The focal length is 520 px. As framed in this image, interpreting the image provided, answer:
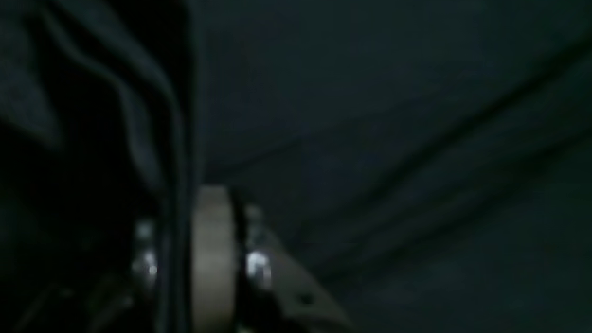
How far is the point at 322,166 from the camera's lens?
178 mm

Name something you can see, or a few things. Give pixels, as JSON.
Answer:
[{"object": "cloth", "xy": [30, 52]}]

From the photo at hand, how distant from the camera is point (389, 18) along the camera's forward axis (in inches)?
7.48

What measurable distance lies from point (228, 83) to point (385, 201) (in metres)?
0.065

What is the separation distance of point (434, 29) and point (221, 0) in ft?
0.238

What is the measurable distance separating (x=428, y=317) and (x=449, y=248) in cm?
2.4

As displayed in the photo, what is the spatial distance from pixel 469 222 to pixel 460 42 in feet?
0.200

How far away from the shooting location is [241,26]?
0.181 metres

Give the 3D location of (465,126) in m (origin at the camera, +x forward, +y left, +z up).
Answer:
(0.188, -0.054, 0.012)

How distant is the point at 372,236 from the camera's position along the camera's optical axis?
0.576 ft

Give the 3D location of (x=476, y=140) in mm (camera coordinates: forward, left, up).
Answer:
(186, -57, 8)

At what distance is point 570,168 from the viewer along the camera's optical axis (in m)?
0.197

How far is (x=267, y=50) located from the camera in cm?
18.1

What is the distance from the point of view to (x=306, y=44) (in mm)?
184

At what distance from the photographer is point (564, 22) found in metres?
0.202
